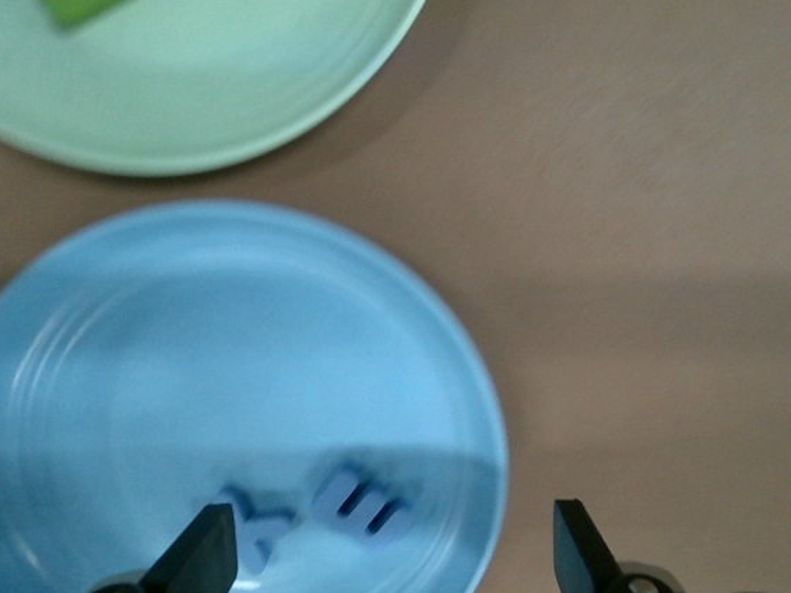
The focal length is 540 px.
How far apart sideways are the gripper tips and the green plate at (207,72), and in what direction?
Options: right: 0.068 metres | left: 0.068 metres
left: 0.068 metres
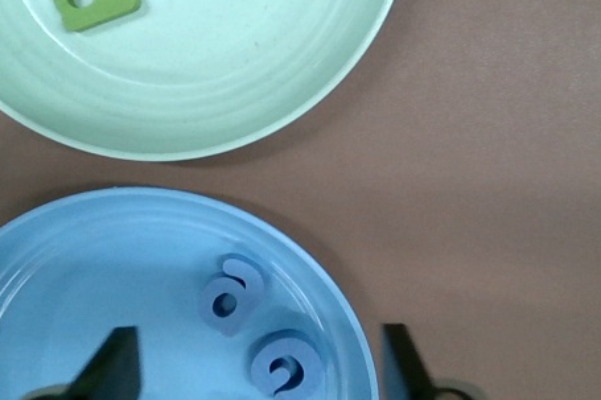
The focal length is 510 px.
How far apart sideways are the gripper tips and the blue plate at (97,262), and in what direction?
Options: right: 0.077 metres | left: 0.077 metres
left: 0.077 metres
